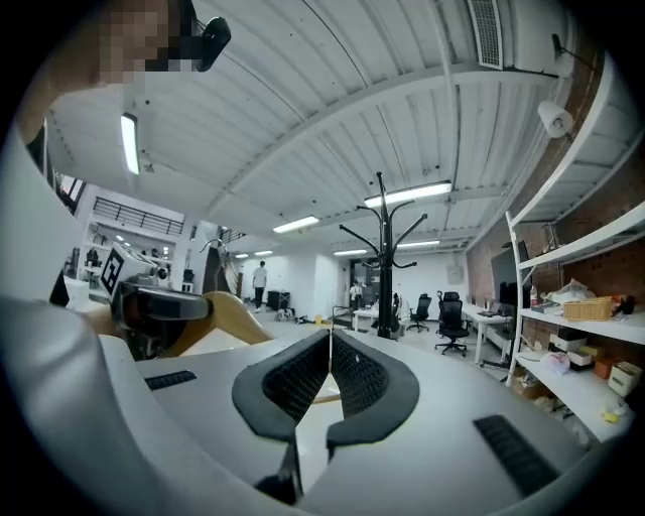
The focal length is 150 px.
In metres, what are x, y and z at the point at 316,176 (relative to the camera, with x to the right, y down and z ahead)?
(-0.163, -1.252, 2.214)

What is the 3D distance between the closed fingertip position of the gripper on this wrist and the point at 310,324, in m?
5.098

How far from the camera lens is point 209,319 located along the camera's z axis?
0.496ft

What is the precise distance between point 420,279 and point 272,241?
532.7 cm

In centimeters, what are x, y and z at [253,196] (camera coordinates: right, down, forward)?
(-146.3, -120.2, 271.5)

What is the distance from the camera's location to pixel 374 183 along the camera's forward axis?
227.0cm

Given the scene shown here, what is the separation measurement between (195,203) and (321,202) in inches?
120.60

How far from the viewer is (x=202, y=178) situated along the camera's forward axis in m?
2.106

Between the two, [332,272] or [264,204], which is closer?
[264,204]

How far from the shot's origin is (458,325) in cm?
228.2

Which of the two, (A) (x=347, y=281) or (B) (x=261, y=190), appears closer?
(B) (x=261, y=190)

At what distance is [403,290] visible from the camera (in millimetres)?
5149

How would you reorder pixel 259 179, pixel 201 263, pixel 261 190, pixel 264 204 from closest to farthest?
pixel 259 179, pixel 261 190, pixel 264 204, pixel 201 263

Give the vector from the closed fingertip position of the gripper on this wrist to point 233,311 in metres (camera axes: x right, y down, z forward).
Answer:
(-0.107, 0.014, 0.055)

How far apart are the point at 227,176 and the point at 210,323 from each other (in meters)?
2.924

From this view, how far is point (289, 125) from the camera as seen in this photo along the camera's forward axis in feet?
4.412

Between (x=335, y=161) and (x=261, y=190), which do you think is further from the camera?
(x=261, y=190)

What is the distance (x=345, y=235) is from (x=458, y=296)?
3.359 meters

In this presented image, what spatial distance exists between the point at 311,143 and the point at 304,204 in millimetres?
1498

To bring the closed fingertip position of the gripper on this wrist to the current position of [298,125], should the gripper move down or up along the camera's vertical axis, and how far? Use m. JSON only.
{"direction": "up", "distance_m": 1.480}

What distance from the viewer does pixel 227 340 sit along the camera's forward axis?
2.420m

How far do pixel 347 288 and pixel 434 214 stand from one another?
3.853m

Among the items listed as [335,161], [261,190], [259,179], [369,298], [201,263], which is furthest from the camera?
[201,263]

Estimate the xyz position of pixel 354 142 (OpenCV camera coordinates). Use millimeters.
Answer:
(320, -1363, 1550)

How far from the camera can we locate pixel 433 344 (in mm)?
2690

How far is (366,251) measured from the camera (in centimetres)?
484.3

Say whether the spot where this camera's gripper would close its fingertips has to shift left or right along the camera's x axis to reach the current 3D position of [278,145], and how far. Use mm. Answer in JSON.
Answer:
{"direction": "left", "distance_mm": 549}
